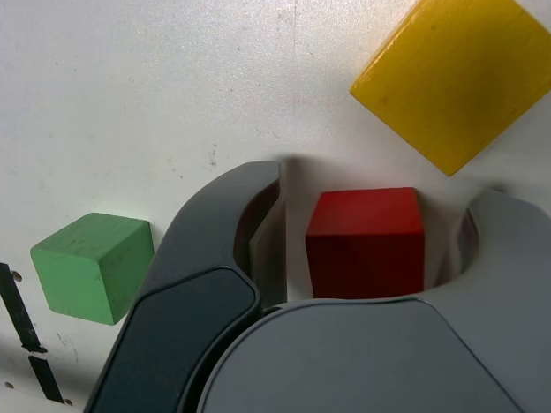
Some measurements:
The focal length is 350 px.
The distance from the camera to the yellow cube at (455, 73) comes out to 9 centimeters.
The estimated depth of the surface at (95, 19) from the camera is 14 centimeters.
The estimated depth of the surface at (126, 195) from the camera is 18 centimeters.
